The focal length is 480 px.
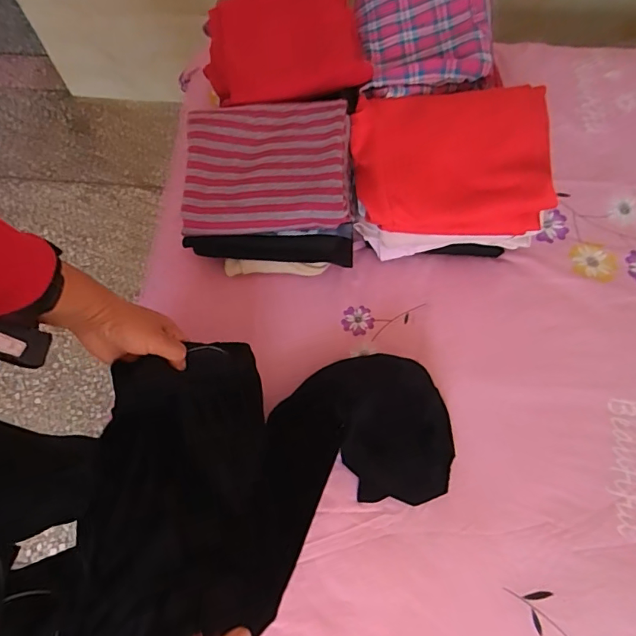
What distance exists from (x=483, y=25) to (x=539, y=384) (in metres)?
0.490

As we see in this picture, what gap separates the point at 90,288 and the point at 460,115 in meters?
0.485

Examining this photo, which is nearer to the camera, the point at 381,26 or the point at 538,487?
the point at 538,487

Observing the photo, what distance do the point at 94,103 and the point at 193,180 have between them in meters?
1.065

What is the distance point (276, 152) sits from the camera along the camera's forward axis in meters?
0.601

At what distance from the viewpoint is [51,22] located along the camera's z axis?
120.5 cm

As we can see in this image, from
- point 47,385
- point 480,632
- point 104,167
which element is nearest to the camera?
point 480,632

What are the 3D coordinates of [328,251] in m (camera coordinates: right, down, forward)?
(0.014, -0.089, 0.636)

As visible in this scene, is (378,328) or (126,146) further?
(126,146)

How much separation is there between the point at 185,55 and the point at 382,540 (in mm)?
1241

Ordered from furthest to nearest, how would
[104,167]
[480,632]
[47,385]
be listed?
[104,167] → [47,385] → [480,632]

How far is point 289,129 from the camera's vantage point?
1.991ft

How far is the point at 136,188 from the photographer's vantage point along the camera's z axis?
4.400 ft

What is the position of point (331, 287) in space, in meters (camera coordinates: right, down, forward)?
(0.020, -0.044, 0.681)

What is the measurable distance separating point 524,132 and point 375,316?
11.78 inches

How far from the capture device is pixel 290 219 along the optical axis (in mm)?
586

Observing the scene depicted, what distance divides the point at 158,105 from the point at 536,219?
121.1 centimetres

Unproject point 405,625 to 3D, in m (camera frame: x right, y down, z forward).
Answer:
(0.102, 0.357, 0.551)

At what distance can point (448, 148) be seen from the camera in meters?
0.601

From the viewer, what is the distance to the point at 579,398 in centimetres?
62.1

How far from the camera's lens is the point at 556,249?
2.291 feet

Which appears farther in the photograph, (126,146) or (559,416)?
(126,146)

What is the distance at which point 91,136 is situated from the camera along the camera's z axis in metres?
1.399
